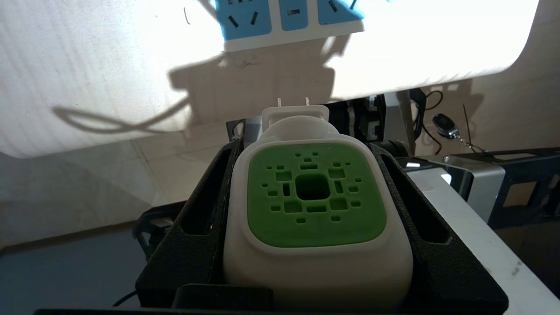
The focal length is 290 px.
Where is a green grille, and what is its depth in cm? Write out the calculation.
Position in the image: (316, 207)
Endpoints: (247, 198), (379, 191)
Size in pixels = √((379 - 247)² + (198 - 191)²) = 132 px
Real size ≈ 3.6 cm
Depth = focal length · real size / size in pixels = 290 · 3.6 / 132 = 7.9 cm
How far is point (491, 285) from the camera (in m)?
0.06
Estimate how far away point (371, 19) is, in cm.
19.7
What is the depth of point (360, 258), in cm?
6.7
